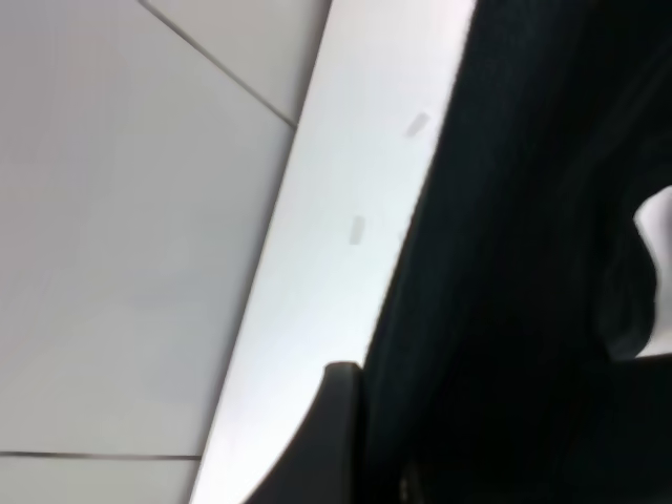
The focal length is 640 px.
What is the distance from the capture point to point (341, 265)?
681 mm

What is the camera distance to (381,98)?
71.4 cm

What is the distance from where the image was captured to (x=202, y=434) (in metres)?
0.729

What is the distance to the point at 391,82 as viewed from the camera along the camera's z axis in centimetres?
71.4

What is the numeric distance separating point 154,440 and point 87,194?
0.285 meters

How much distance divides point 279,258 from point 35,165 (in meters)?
0.293

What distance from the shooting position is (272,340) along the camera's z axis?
70.4cm

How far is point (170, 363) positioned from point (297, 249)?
184 millimetres

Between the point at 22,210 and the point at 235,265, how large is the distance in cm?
26.8

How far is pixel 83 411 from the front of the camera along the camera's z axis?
1.957 feet

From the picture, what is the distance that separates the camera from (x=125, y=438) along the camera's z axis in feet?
2.129

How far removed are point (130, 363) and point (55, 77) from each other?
27.8 cm

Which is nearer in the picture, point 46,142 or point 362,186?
point 46,142

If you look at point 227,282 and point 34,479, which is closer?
point 34,479

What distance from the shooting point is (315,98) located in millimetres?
769

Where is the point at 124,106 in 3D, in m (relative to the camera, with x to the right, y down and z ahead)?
(-0.184, -0.124, 0.561)

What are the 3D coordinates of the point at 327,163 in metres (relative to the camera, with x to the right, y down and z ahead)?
(-0.009, -0.098, 0.730)

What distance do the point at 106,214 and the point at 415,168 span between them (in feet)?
0.997

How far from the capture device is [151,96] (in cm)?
58.2

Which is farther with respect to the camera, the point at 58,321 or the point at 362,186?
the point at 362,186

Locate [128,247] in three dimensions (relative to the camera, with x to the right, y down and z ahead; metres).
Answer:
(-0.191, -0.001, 0.594)
